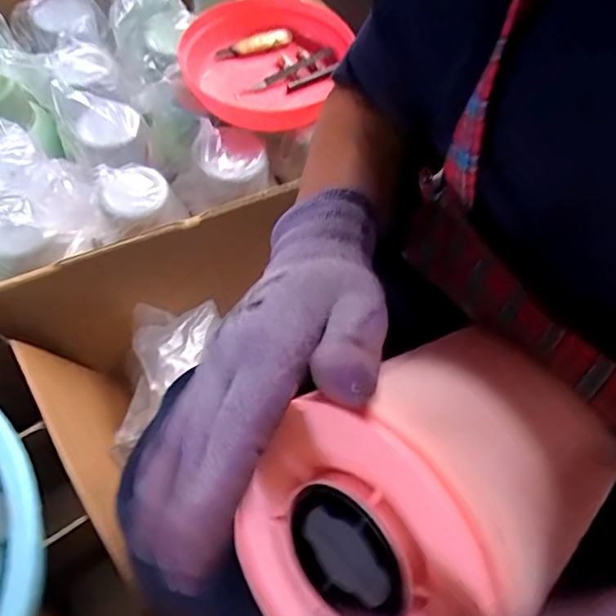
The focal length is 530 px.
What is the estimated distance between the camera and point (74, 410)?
62.9 centimetres

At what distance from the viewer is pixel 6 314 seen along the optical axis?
601 millimetres

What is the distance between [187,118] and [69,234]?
23.6 centimetres

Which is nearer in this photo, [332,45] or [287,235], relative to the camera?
[287,235]

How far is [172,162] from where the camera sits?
752 mm

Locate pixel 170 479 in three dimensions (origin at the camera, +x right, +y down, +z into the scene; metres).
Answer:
(-0.057, 0.071, 0.220)

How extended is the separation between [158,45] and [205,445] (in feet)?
2.438

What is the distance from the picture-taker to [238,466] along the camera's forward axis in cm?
19.5

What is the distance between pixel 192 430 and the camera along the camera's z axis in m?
0.220

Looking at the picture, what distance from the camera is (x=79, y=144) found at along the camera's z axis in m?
0.708

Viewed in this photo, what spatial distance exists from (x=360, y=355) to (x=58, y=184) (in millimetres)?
497

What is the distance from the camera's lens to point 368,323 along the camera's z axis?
21.3 centimetres

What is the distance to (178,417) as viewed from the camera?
0.239 m

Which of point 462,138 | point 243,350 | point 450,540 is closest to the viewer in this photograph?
point 450,540

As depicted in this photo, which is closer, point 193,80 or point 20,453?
point 20,453

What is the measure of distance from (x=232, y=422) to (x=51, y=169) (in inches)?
23.27

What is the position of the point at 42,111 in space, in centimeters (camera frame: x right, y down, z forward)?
(-42.8, -31.7, 85.6)

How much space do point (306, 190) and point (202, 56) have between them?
1.649ft

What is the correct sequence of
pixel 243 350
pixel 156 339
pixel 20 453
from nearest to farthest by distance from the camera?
pixel 243 350
pixel 20 453
pixel 156 339

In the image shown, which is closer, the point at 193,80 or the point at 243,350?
the point at 243,350

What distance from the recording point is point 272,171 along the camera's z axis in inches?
28.23

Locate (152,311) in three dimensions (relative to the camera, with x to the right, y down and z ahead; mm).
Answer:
(-205, 5, 698)

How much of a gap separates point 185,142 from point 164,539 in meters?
0.655
